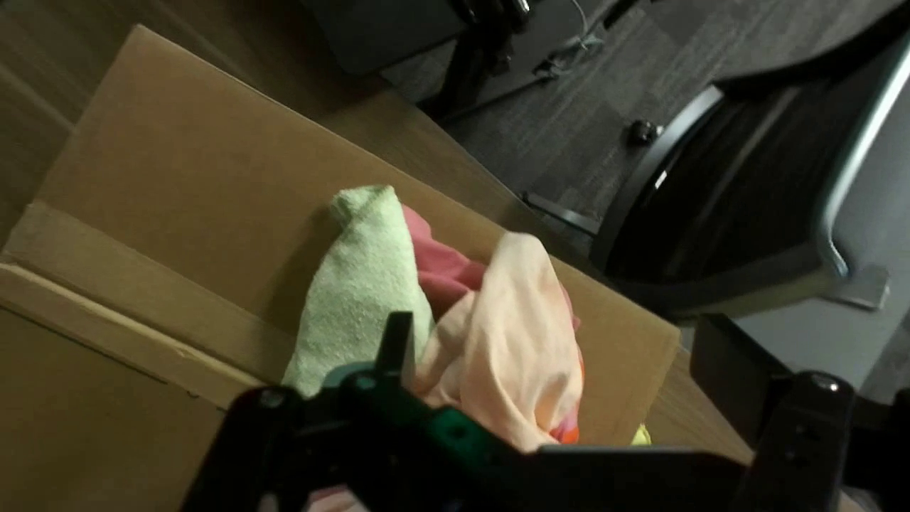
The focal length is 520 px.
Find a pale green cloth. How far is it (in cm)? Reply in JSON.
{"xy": [365, 286], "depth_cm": 31.3}
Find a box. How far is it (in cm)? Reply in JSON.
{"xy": [175, 232], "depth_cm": 35.5}
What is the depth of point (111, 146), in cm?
34.6
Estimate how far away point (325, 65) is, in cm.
62.6
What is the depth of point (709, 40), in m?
1.518
